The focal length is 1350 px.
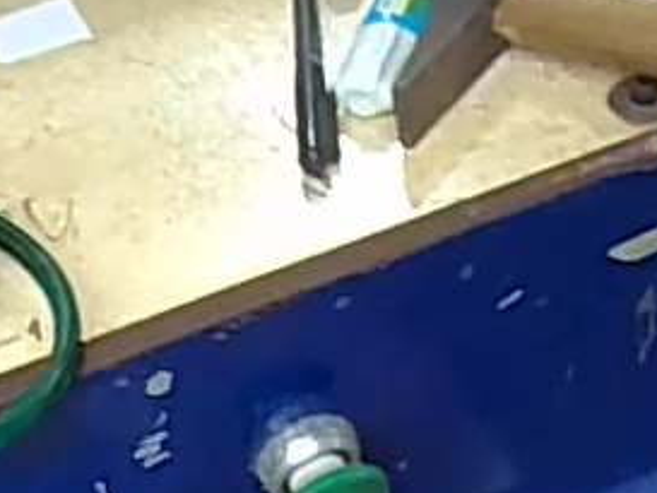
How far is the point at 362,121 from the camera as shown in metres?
0.451

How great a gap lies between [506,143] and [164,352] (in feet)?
0.437

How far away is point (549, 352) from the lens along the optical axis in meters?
0.469

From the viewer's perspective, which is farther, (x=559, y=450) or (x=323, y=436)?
(x=559, y=450)

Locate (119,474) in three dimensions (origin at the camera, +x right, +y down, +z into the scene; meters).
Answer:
(-0.065, 0.071, 0.417)

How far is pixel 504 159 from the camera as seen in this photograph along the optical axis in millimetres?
435

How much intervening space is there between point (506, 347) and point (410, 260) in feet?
0.226

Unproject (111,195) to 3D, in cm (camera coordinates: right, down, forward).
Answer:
(-7.2, -1.7, 44.4)

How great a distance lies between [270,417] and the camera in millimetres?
433

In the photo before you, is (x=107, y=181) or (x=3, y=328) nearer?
(x=3, y=328)

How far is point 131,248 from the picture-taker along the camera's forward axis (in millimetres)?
426

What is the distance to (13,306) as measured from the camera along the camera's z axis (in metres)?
0.414

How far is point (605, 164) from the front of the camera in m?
0.414

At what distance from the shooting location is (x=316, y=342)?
413 mm

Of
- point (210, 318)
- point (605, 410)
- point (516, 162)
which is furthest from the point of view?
point (605, 410)

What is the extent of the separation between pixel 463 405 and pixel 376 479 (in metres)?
0.060

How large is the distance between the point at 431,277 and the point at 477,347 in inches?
1.84

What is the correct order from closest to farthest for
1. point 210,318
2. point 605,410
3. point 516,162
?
point 210,318 < point 516,162 < point 605,410

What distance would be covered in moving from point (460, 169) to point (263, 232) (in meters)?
0.067

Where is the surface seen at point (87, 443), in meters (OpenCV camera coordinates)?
(-0.072, 0.059, 0.402)

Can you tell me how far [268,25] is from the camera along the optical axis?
49.5 cm

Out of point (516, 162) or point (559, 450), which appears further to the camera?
point (559, 450)

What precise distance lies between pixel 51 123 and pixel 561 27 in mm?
179
